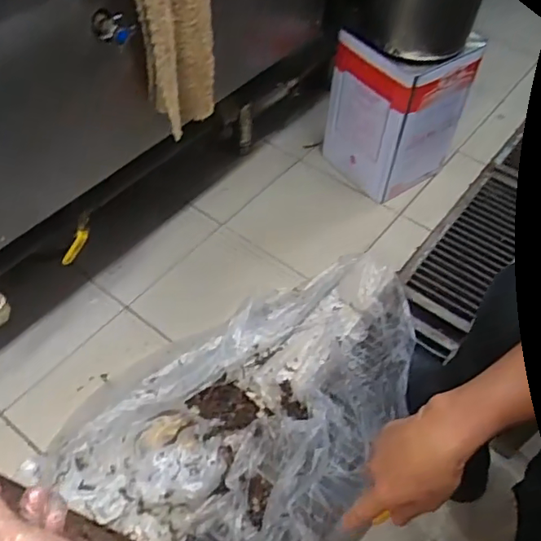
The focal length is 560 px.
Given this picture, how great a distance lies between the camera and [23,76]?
26.01 inches

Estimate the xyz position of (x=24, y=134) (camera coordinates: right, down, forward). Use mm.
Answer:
(-314, -174, 722)

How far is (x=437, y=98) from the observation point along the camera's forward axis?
3.840ft

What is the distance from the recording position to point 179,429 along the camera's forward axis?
990 mm

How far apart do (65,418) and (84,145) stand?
50.2 cm

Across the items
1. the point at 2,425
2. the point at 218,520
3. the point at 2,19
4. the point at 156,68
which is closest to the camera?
the point at 2,19

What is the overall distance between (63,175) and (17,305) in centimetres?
43.5

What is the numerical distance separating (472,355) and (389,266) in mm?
253

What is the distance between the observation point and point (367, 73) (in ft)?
3.860

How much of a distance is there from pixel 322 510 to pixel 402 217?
71.6cm

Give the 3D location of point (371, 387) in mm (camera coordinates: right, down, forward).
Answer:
(189, 219, 1059)

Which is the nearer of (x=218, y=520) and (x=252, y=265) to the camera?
(x=218, y=520)

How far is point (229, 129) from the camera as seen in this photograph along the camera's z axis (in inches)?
51.90

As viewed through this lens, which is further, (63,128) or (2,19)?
(63,128)

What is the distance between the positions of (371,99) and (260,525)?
917mm

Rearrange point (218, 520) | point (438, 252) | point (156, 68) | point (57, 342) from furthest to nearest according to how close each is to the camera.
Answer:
point (438, 252)
point (57, 342)
point (218, 520)
point (156, 68)

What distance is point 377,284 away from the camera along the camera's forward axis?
1179mm

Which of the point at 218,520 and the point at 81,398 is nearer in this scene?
the point at 218,520

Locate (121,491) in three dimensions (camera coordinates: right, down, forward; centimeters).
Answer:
(-24.4, 36.4, 92.8)

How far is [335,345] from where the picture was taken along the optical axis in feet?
3.663

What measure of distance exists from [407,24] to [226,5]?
0.387 m

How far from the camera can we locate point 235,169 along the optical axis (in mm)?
1437

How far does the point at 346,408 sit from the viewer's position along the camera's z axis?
1.038 meters
